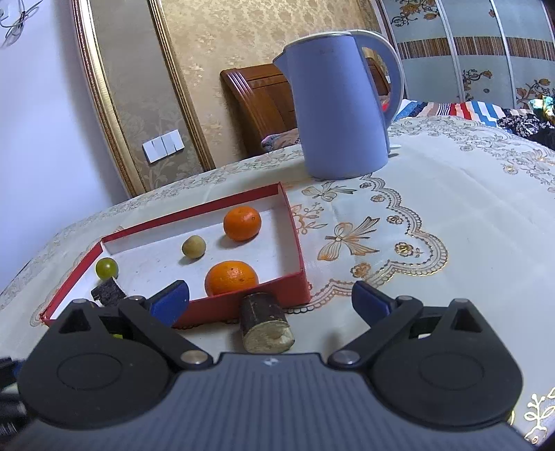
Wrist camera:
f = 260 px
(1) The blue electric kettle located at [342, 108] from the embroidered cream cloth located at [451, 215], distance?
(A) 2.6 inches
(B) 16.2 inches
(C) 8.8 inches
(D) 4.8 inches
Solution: (C) 8.8 inches
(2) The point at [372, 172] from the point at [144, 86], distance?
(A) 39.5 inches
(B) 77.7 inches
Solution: (A) 39.5 inches
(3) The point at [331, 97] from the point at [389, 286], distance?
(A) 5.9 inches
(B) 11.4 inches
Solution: (B) 11.4 inches
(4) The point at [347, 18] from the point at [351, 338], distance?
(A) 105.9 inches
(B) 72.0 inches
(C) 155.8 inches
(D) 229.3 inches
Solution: (A) 105.9 inches
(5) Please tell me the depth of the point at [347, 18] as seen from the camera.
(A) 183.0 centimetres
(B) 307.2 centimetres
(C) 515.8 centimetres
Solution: (A) 183.0 centimetres
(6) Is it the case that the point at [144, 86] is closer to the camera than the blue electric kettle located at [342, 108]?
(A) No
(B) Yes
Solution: (A) No
